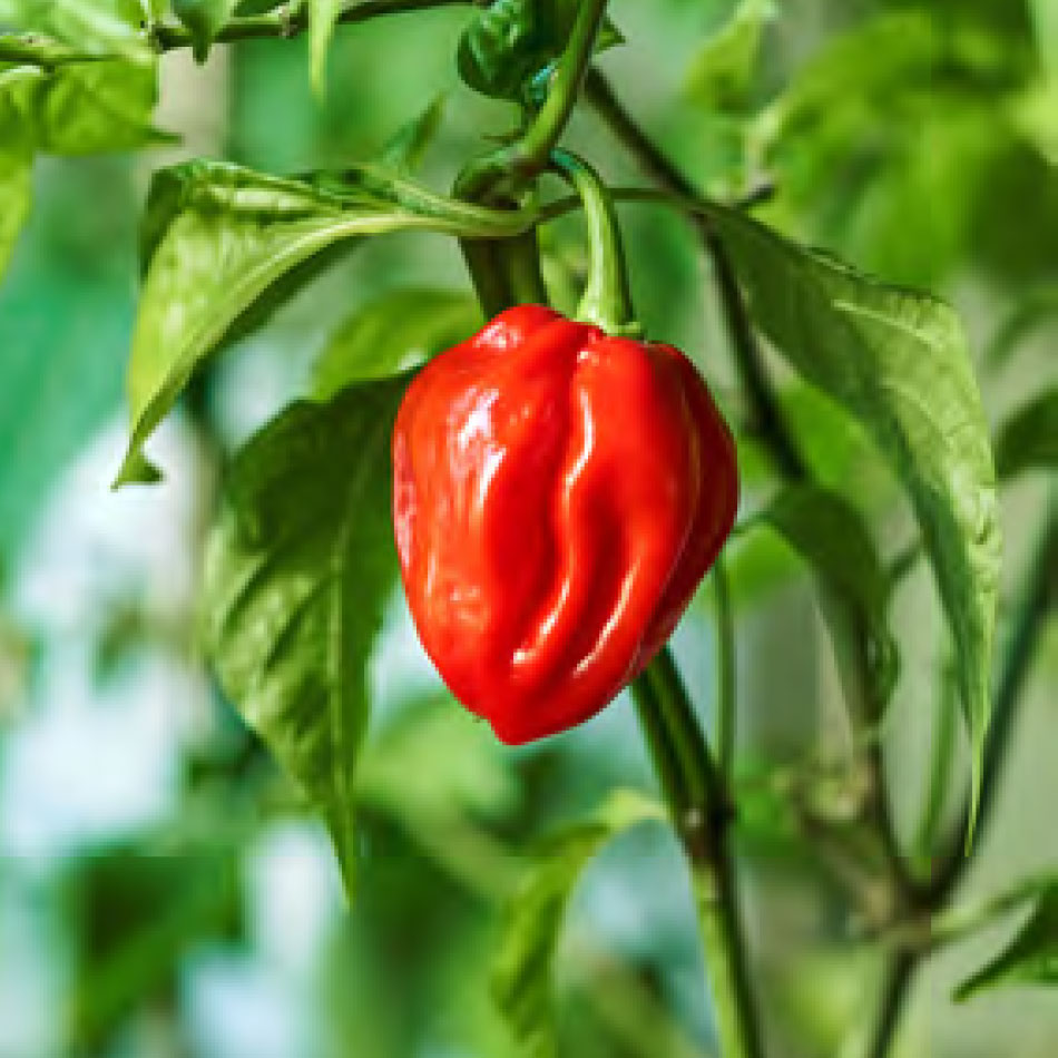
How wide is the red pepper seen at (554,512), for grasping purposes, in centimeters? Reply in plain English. Measured across, the red pepper seen at (554,512) comes to 3.7 cm.
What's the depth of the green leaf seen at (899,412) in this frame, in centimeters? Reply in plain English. The green leaf seen at (899,412) sits 31.7 cm from the camera.
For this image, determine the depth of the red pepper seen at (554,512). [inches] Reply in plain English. The distance between the lens and the red pepper seen at (554,512) is 12.4 in.
